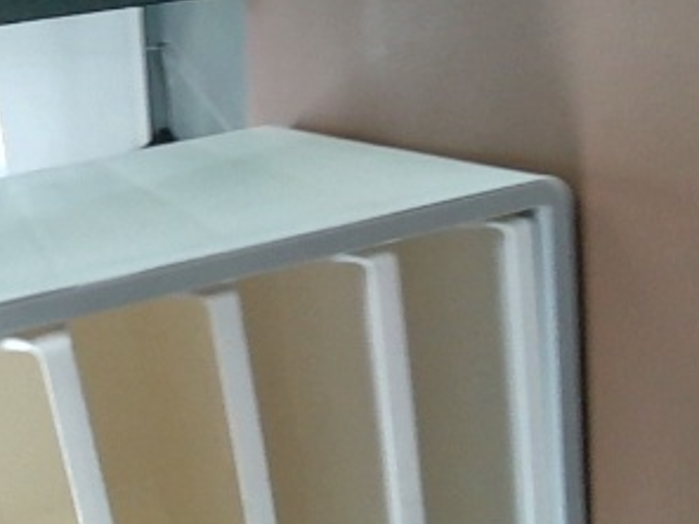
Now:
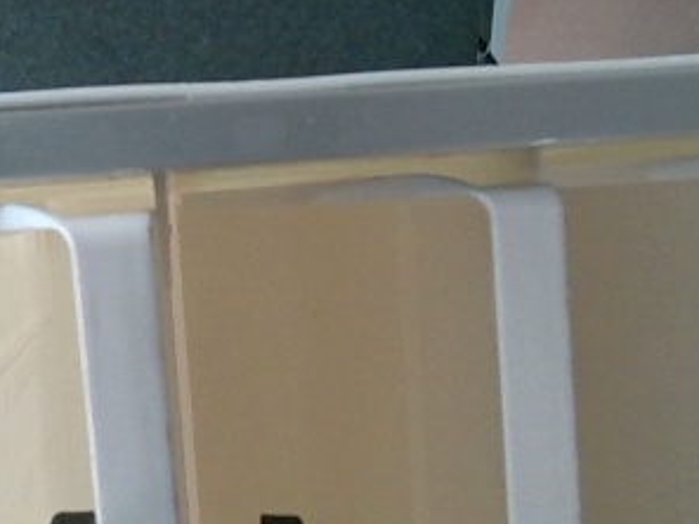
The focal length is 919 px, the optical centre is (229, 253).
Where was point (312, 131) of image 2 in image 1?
[131, 292]
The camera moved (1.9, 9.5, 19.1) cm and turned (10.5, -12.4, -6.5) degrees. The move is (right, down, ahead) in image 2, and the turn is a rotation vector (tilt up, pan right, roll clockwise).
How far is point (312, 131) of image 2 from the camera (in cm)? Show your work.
Same point in image 1: (131, 292)
Lens distortion: small
Without the rotation = (131, 292) rotated by (-10.5, 12.4, 6.5) degrees = (317, 464)
Disparity in y = 464 - 131 = 333 px
Pixels from centre = 464 - 253 = 211 px
Depth = (focal length · move down - pixels from centre · move ahead) / disparity = (919 · 9.5 - 211 · 19.1) / 333 = (8730.5 - 4030.1) / 333 = 4700.4 / 333 = 14.1 cm
